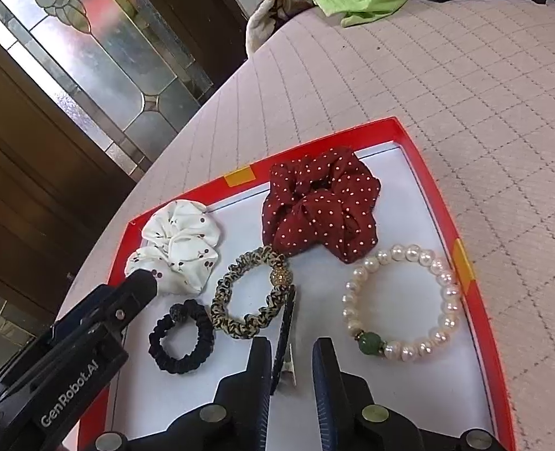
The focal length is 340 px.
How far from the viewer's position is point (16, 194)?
58.6 centimetres

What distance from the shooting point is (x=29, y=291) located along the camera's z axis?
2.085 feet

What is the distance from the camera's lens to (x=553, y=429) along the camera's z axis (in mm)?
98

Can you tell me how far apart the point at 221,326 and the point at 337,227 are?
0.095 metres

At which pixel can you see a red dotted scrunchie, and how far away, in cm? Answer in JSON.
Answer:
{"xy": [322, 210], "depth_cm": 20.0}

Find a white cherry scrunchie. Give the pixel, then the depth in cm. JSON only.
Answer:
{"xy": [181, 246], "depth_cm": 24.8}

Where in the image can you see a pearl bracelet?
(402, 301)

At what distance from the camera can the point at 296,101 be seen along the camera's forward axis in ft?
1.251

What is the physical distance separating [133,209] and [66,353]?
34.0 cm

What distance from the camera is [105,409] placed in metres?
0.215

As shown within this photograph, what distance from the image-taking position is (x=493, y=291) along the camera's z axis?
15.8 centimetres

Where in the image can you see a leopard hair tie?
[253, 293]

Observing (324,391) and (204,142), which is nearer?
(324,391)

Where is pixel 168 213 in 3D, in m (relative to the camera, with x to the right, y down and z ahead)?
(-0.091, -0.012, 0.277)

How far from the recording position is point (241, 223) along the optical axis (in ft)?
0.900

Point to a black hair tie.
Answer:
[181,343]

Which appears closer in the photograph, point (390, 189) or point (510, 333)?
point (510, 333)

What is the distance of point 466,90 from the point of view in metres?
0.266

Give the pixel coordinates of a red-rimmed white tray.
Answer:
(472, 265)

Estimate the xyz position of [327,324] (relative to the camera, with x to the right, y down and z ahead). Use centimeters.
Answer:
(2.8, 5.6, 18.5)

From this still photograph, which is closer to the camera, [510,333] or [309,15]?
[510,333]

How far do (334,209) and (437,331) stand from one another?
0.301ft

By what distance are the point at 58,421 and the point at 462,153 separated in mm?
285
